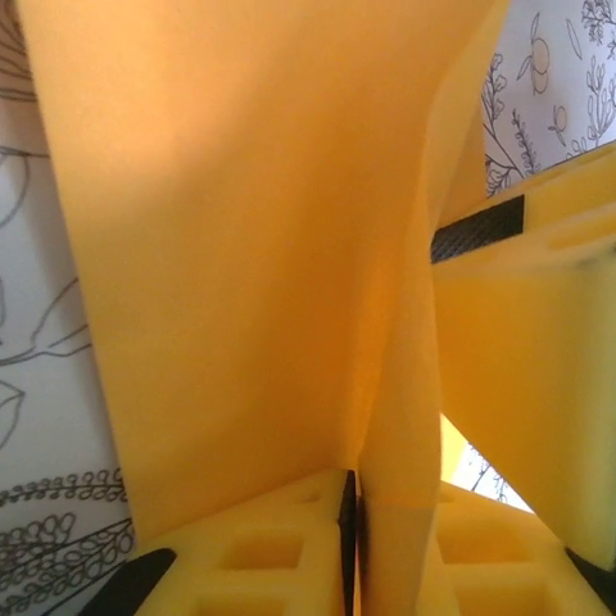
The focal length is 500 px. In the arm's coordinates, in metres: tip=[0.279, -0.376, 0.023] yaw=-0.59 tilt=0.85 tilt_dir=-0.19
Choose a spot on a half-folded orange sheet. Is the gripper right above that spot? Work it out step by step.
Half-folded orange sheet: pixel (241, 256)
Going straight down, the gripper lands at: (366, 489)
Error right in the picture: about -0.021 m
Error up in the picture: about 0.045 m
Picture right, in the arm's axes = (cos(yaw), sin(yaw)) = (cos(-0.59), sin(-0.59)) = (0.831, -0.556)
Picture up, in the arm's axes = (-sin(yaw), cos(yaw)) = (0.556, 0.831)
Move = error right * picture right + error up * picture up = -0.021 * (0.831, -0.556) + 0.045 * (0.556, 0.831) = (0.008, 0.049) m
Target = tip + move = (0.279, -0.376) + (0.008, 0.049) = (0.287, -0.327) m
Length of the move = sqrt(0.008^2 + 0.049^2) = 0.050 m
Lined up (within 0.02 m)? 0.050 >= 0.02, so no
